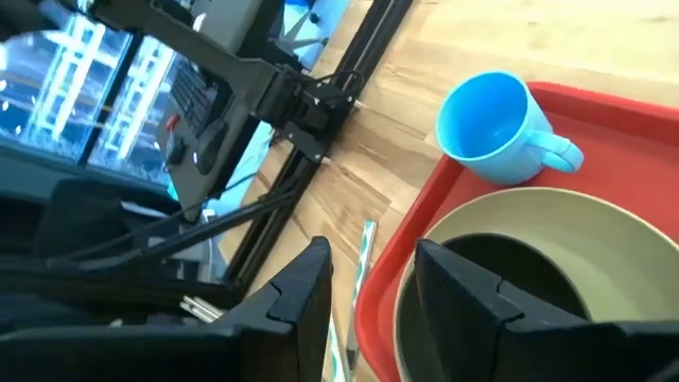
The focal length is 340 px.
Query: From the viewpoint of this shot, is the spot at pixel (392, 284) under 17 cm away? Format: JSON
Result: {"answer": false}
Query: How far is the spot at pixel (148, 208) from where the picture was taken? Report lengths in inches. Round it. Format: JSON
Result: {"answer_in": 62}
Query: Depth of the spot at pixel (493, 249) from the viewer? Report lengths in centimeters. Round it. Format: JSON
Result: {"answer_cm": 28}
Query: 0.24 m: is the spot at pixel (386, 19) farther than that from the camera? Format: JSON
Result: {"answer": true}
